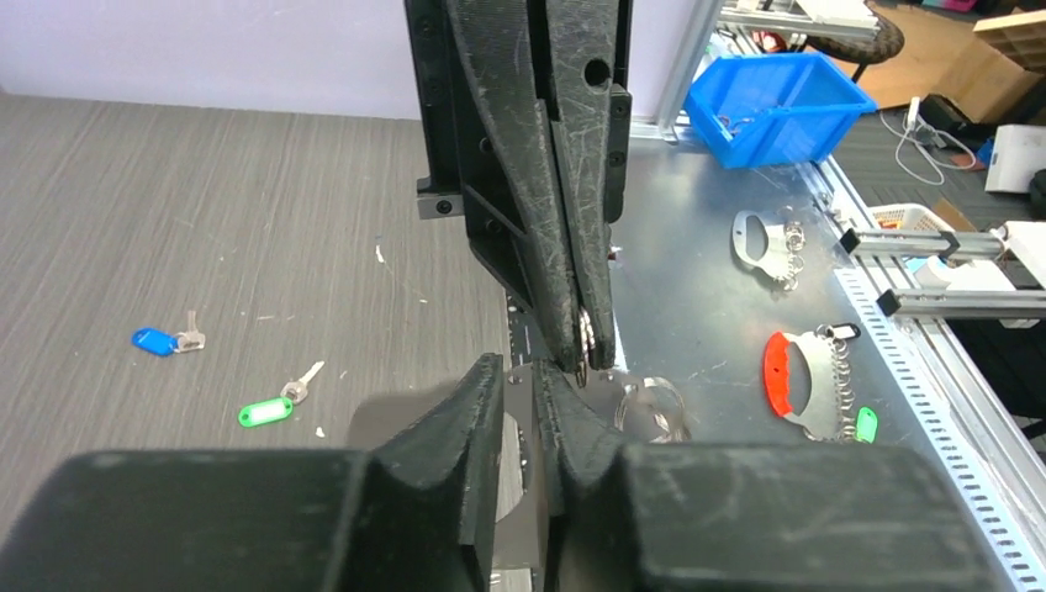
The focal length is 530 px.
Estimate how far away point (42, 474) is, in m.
0.454
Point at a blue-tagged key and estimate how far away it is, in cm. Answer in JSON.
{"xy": [151, 339], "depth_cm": 53.6}
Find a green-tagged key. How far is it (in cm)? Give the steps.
Position in the image: (267, 412)
Opposite edges: (238, 419), (292, 405)
Apparent span = sqrt((292 - 238)**2 + (419 - 405)**2) = 56 px
True span ~ 5.1 cm
Depth = focal length * true span / apparent span = 530 * 5.1 / 56 = 48.3 cm
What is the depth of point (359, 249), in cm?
65.3
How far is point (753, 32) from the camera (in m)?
1.231
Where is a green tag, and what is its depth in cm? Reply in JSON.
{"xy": [866, 416], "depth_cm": 59.3}
